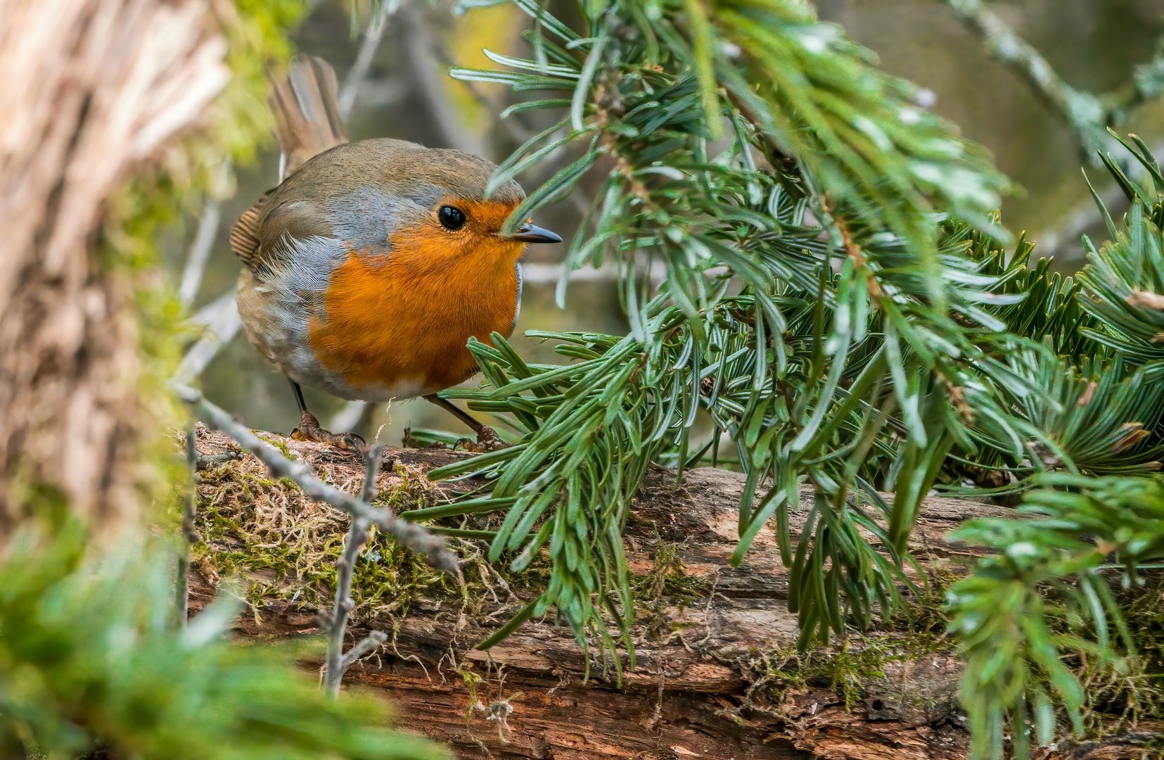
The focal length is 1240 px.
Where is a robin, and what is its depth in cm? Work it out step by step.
Location: (374, 261)
Opposite edges: (290, 72), (482, 446)
Apparent size = √((482 - 290)² + (446 - 72)²) = 420 px
Physical size ≈ 9.3 cm
Distance from the camera = focal length · physical size / apparent size = 1240 · 9.3 / 420 = 27.5 cm
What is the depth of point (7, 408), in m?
0.124
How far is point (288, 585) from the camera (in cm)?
18.8
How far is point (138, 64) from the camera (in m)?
0.125
